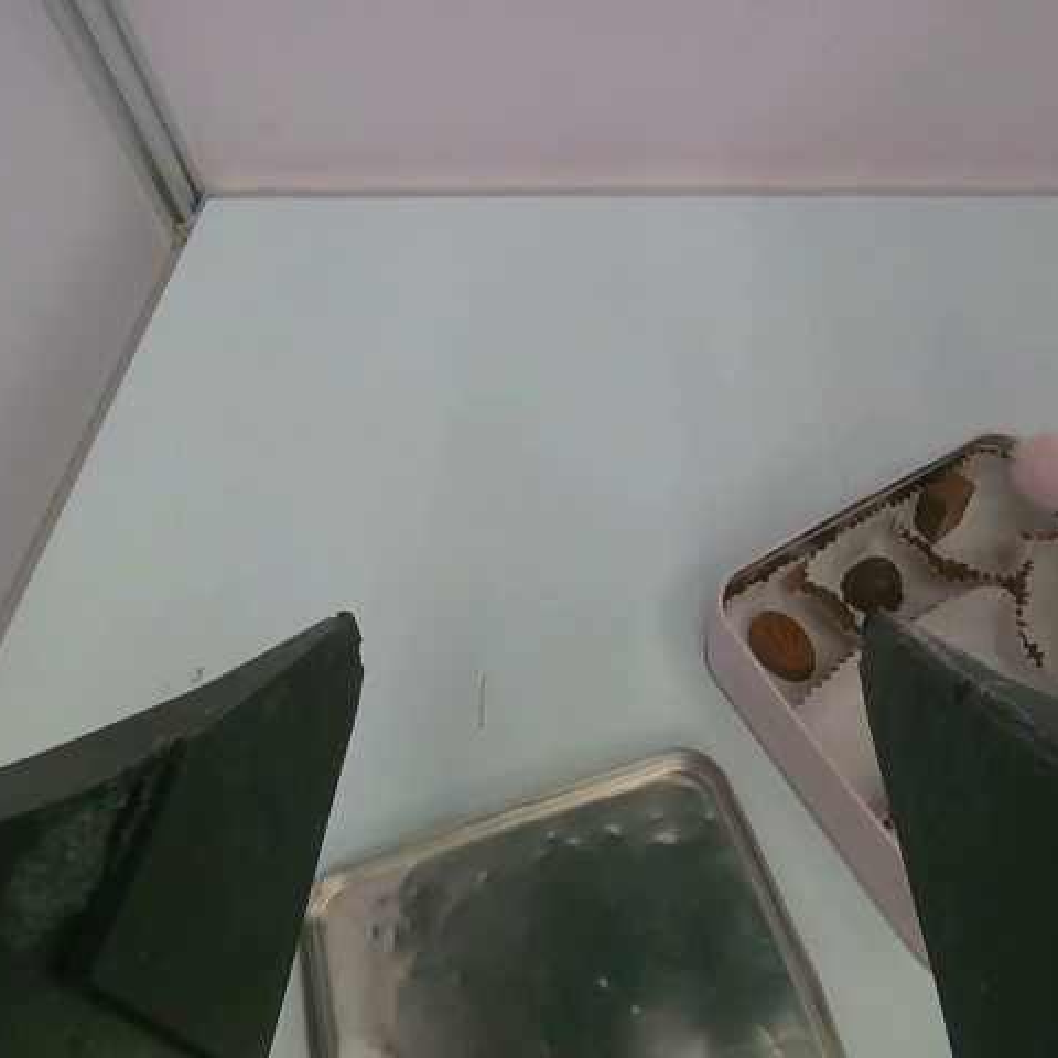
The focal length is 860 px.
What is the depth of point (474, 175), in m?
0.620
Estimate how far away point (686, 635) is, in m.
0.416
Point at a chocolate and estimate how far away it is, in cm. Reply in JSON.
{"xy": [946, 497], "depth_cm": 41.1}
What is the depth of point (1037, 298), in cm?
54.9
